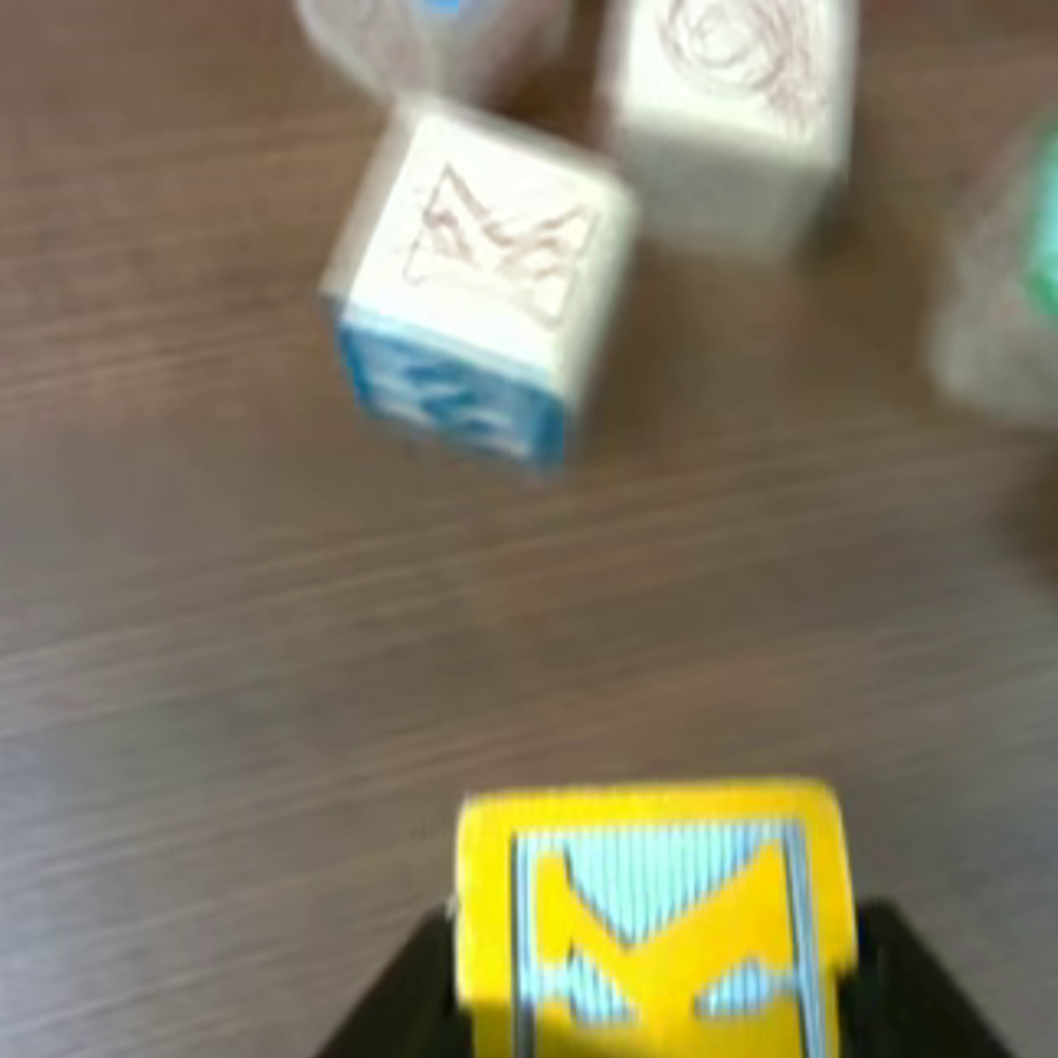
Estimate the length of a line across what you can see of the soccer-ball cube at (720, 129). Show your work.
Actual size ≈ 3.3 cm
Opposite edges: (610, 129), (850, 129)
Size in the image = 850 - 610 = 240 px
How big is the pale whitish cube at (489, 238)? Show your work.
Actual size ≈ 4.2 cm
Opposite edges: (426, 430), (526, 128)
Size in the image = √((526 - 426)² + (430 - 128)²) = 318 px
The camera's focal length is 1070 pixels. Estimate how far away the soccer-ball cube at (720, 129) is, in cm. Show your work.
Depth = focal length × actual size / size in the image = 1070 × 3.3 / 240 = 14.7 cm
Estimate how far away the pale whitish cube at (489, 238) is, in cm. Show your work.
Depth = focal length × actual size / size in the image = 1070 × 4.2 / 318 = 14.1 cm
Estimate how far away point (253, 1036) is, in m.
0.14
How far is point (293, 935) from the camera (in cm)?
14.1
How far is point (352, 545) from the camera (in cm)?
15.3
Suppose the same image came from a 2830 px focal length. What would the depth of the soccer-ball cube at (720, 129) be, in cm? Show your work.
Depth = focal length × actual size / size in the image = 2830 × 3.3 / 240 = 38.9 cm
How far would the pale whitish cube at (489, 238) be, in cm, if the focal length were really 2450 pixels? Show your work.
Depth = focal length × actual size / size in the image = 2450 × 4.2 / 318 = 32.4 cm
